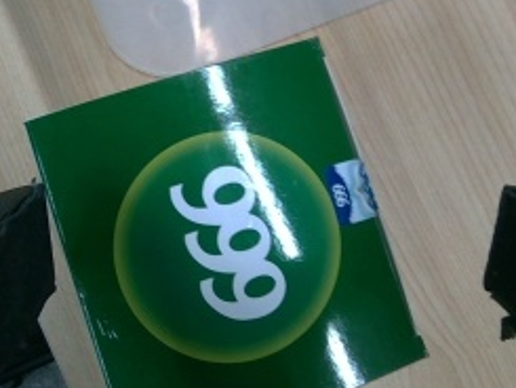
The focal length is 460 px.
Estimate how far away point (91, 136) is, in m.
0.109
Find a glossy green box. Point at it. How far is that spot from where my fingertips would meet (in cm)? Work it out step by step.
Where the fingertips would meet: at (262, 197), depth ≈ 11.2 cm
Glossy green box: at (213, 205), depth ≈ 11.0 cm
Ahead = object depth − fingertip depth = 11.0 − 11.2 = -0.2 cm
Right of the fingertips ≈ -1.2 cm
Down from the fingertips ≈ 0.2 cm
Total distance = √(ahead² + right² + down²) = √((-0.2)² + (-1.2)² + 0.2²) = 1.2 cm
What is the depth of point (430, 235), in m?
0.197
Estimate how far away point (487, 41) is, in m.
0.209
